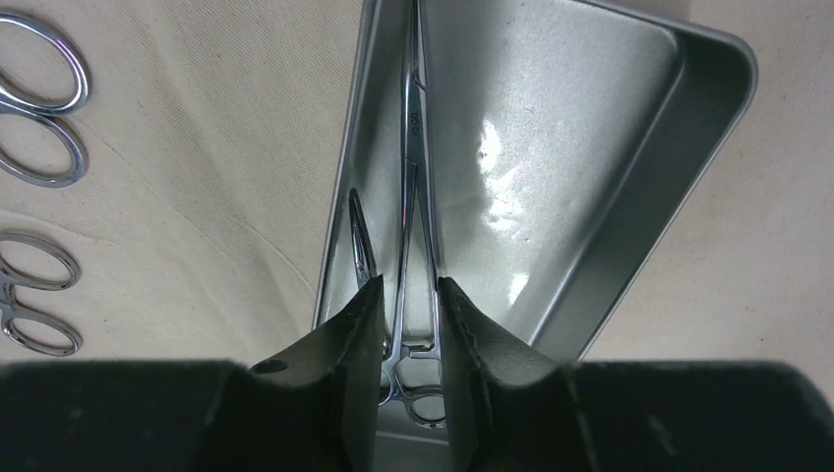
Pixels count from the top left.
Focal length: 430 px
The remaining forward travel before the fingers are even with the slim steel scissor-handled instrument seen at (38, 110) is 0.024 m.
The side offset from the fingertips to the slim steel scissor-handled instrument seen at (38, 110) works out to 0.107 m to the left.
